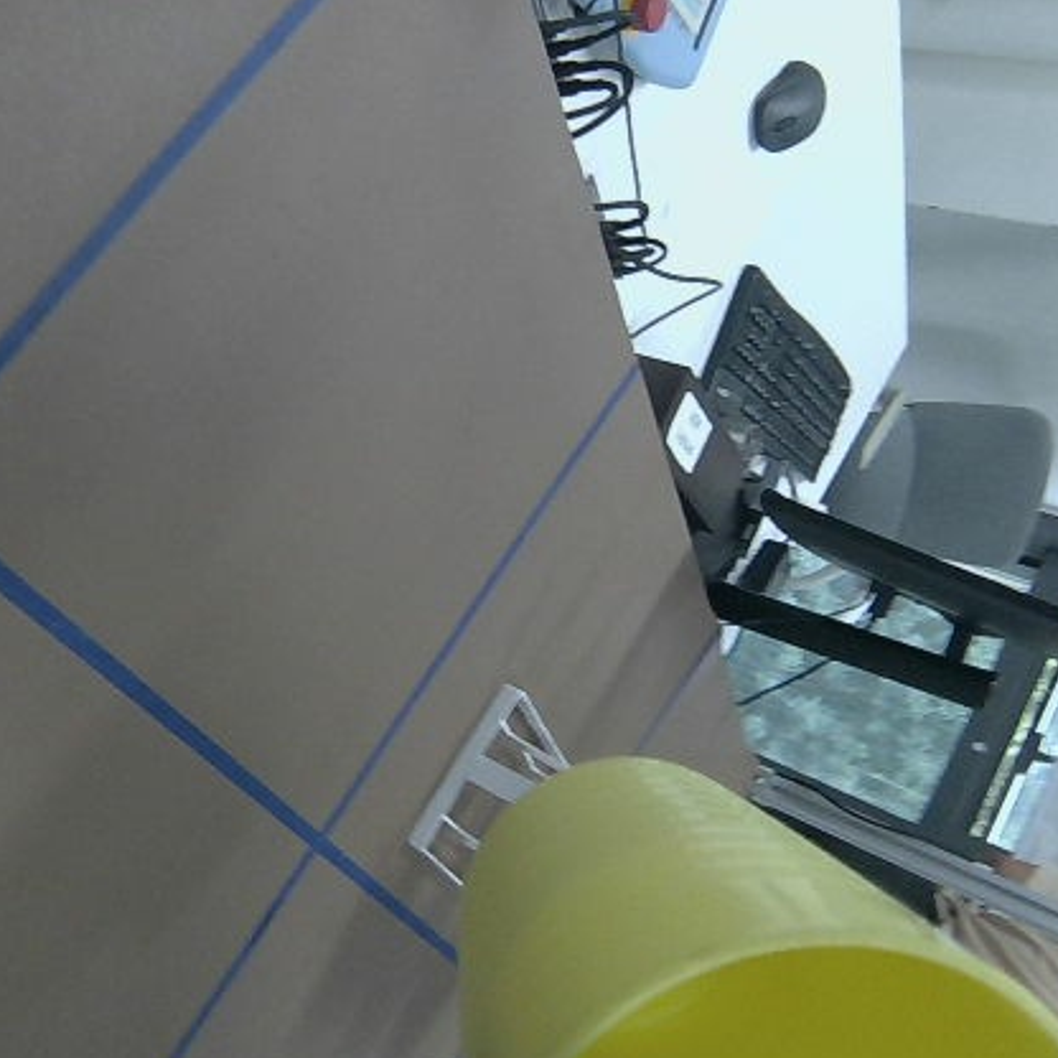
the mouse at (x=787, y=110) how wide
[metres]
Approximately 0.090 metres.
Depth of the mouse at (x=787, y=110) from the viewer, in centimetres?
Depth: 109.6 centimetres.
